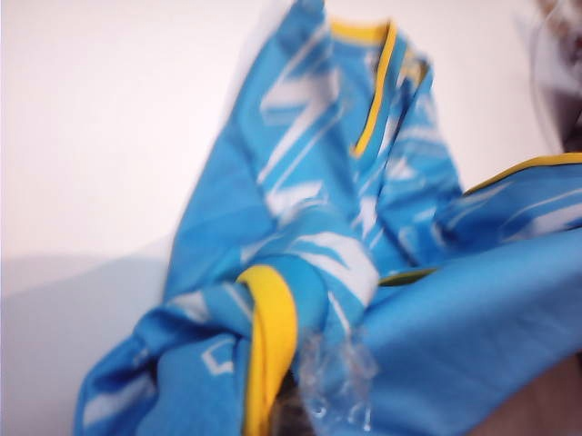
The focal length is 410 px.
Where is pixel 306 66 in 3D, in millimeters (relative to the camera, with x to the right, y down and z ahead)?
(5, -110, 299)

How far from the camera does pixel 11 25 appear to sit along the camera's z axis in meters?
0.20

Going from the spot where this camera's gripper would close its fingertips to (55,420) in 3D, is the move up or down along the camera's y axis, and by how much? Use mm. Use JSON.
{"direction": "down", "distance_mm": 48}

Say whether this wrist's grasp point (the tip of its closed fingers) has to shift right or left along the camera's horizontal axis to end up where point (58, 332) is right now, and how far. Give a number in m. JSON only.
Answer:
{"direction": "left", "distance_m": 0.098}

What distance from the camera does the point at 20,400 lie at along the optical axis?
171 mm

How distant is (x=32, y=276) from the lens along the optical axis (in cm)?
18.4

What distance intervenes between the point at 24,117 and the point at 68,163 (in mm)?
28

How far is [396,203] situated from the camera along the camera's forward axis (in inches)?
13.23

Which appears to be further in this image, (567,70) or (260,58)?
(567,70)

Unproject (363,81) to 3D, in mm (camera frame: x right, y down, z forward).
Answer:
(55, -118, 353)

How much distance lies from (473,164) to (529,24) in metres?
0.40

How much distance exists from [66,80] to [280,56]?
0.14 m

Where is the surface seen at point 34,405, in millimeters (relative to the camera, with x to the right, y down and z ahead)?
(-111, 78, 173)

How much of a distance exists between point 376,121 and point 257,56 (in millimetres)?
114

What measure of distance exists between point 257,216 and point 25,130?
0.411ft

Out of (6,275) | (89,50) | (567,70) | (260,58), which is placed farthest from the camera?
(567,70)

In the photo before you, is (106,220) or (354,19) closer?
(106,220)

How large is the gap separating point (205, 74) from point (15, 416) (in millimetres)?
209

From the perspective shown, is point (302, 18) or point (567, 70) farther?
point (567, 70)

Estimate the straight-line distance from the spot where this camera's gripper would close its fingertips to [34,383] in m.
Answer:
0.13

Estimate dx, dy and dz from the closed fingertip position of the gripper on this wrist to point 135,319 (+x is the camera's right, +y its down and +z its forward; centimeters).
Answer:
(-7.1, 1.2, 11.0)

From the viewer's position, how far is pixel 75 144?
20.8cm

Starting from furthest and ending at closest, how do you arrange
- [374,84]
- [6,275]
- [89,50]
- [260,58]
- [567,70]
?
[567,70], [374,84], [260,58], [89,50], [6,275]

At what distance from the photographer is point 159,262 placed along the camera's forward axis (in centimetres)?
21.9

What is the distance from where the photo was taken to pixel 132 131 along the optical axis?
8.98 inches

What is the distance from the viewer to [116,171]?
0.713ft

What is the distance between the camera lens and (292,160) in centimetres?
27.5
